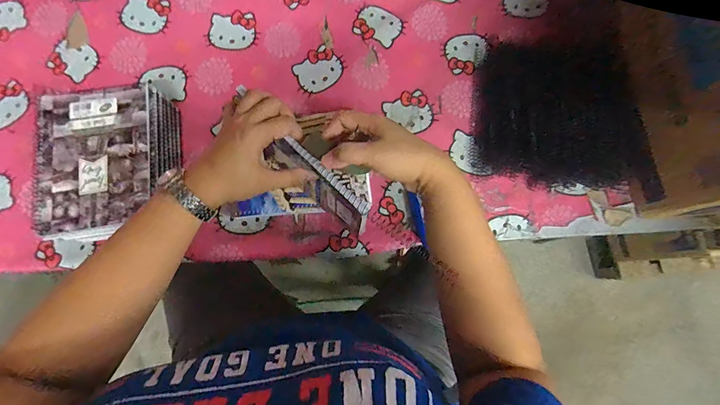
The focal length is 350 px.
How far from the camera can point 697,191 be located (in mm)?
436

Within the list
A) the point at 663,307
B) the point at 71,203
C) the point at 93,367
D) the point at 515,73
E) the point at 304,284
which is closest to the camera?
the point at 93,367

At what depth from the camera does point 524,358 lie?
0.30 metres

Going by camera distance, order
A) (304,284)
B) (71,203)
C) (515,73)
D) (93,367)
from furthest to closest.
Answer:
(304,284) → (515,73) → (71,203) → (93,367)

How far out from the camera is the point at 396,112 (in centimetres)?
57.1

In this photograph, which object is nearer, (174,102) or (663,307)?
(174,102)

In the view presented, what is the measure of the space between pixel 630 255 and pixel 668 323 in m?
0.44

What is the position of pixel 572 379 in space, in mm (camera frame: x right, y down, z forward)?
(689, 573, 1137)

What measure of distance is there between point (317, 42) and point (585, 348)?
122.2 cm

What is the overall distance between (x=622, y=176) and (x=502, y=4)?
0.35m

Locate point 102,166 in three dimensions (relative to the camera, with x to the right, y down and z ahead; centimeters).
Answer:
(-34.6, -4.9, 47.1)

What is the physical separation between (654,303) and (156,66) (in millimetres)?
1716

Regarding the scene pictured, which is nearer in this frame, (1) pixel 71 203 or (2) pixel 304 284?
(1) pixel 71 203

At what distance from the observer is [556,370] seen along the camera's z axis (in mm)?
1185

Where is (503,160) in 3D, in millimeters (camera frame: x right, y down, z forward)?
(218, -63, 533)

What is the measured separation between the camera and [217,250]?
1.721 ft

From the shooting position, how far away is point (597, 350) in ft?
3.62

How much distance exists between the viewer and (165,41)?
0.59 m

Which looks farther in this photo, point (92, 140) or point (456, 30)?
point (456, 30)

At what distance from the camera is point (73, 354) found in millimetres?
285

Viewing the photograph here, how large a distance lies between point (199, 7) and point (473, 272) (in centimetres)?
62.0

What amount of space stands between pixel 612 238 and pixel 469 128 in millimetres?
856

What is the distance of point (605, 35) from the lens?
533mm
